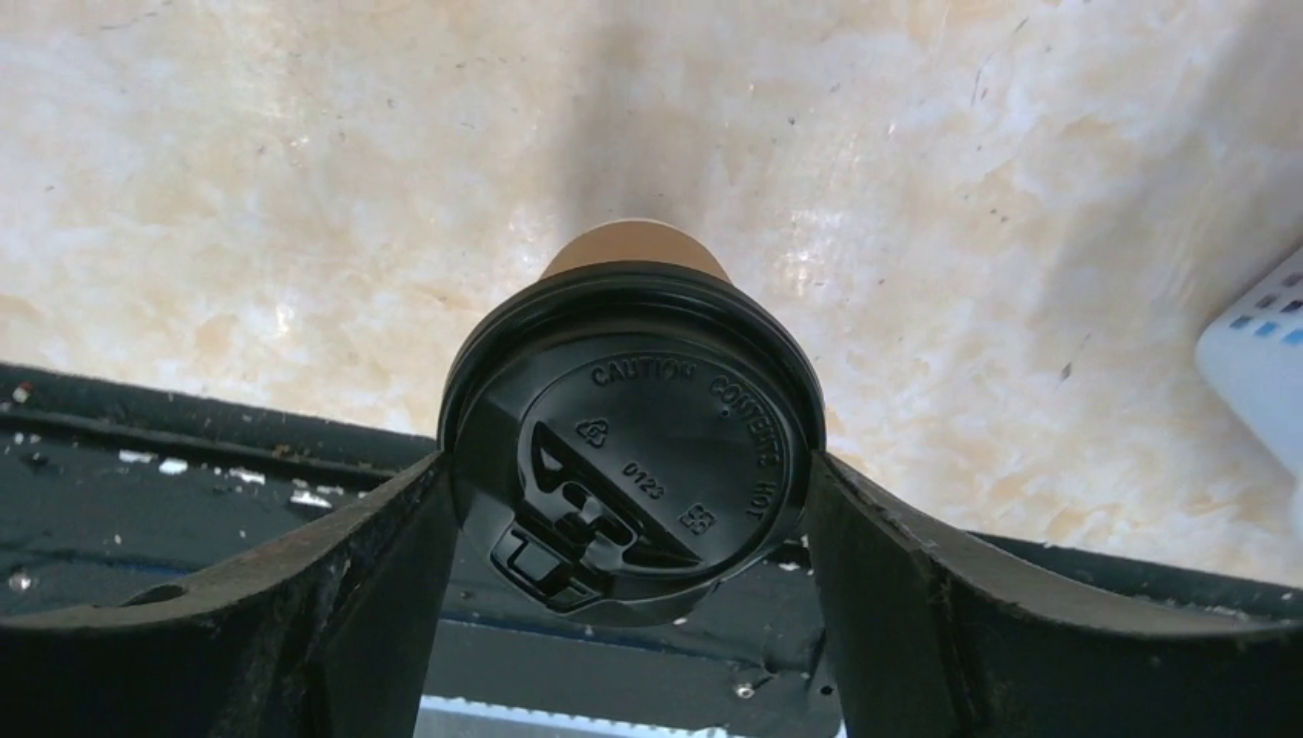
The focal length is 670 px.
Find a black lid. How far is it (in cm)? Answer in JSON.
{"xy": [630, 423], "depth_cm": 13.4}
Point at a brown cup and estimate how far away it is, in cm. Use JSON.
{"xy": [626, 239], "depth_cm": 18.1}
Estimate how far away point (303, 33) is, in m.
0.225
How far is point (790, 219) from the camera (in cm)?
25.2
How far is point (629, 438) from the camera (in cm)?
13.5
